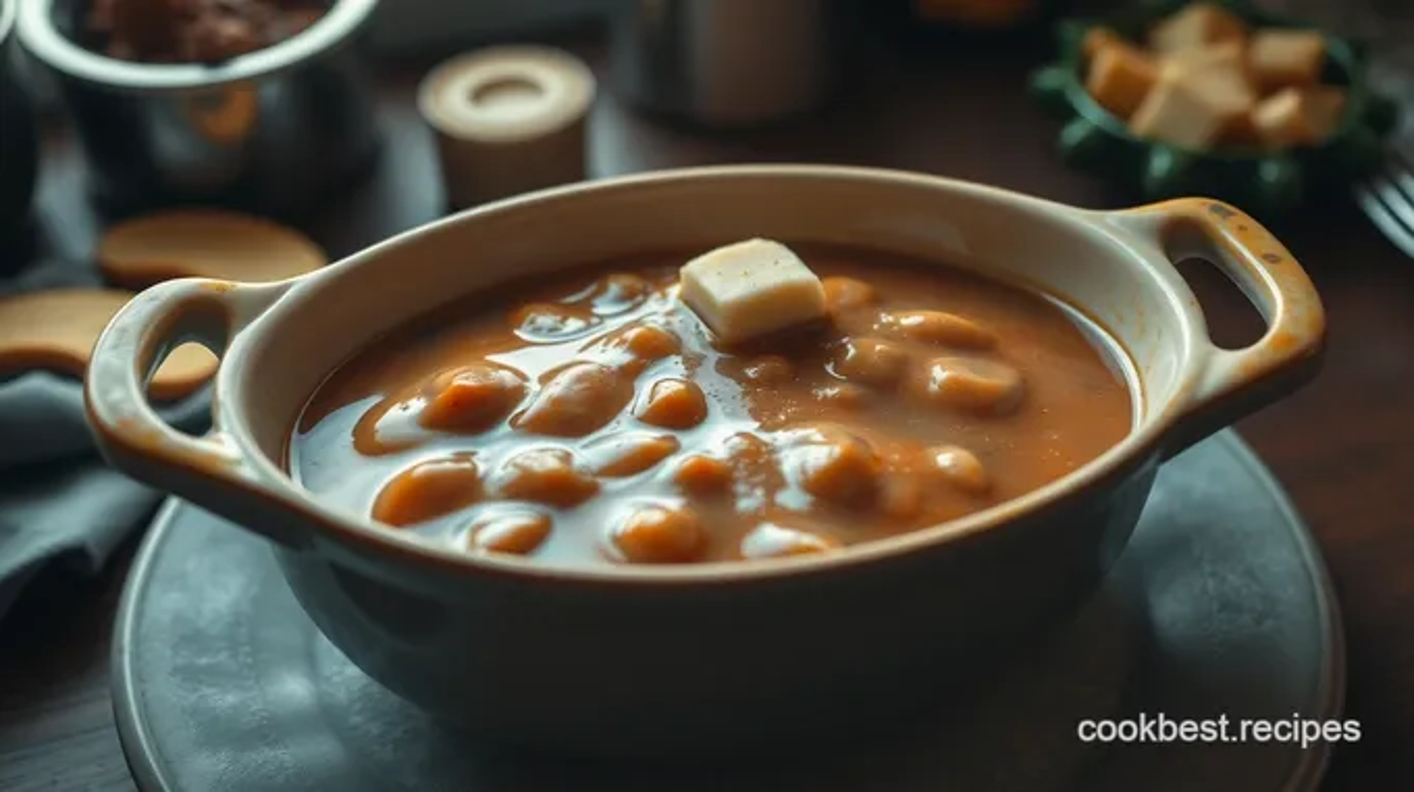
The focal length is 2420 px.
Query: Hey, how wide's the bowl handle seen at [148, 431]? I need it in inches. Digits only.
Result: 1.6
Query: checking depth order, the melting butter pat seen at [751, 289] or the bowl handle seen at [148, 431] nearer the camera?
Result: bowl handle
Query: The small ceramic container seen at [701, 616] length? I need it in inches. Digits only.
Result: 7.8
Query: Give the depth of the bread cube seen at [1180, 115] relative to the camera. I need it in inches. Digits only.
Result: 23.8
